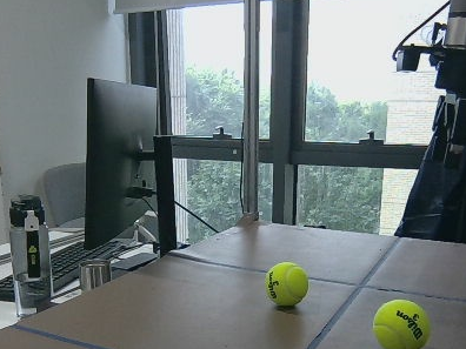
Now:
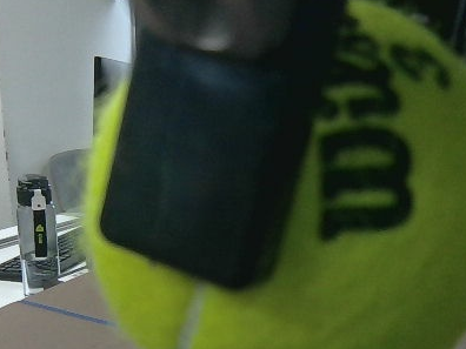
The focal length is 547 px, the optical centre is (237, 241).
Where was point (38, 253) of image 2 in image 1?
[31, 273]
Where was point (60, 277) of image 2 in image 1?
[53, 299]
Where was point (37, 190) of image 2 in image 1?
[30, 211]
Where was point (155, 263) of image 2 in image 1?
moved
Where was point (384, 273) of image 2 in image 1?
moved
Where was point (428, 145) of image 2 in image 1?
moved
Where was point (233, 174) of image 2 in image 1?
moved
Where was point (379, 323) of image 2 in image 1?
moved
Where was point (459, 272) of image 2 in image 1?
moved
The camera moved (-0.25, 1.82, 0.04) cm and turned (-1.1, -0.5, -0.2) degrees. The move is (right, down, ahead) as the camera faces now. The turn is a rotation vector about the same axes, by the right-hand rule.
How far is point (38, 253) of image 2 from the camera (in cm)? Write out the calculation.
Same point in image 1: (31, 273)
Lens distortion: small
Without the rotation = (31, 273) rotated by (1.1, 0.5, 0.2) degrees = (37, 262)
Parallax in y = 262 - 253 = 9 px, too small to triangulate
Estimated depth: about 100.0 cm
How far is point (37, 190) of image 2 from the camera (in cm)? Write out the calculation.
Same point in image 1: (30, 211)
Lens distortion: small
Without the rotation = (30, 211) rotated by (1.1, 0.5, 0.2) degrees = (35, 200)
Parallax in y = 200 - 190 = 10 px
Pixels from centre = 200 - 241 = -41 px
Depth = (focal length * move down - pixels from centre * move ahead) / parallax = (547 * 1.82 - (-41) * 0.04) / 10 = (995.54 - (-1.64)) / 10 = 997.18 / 10 = 99.7 cm
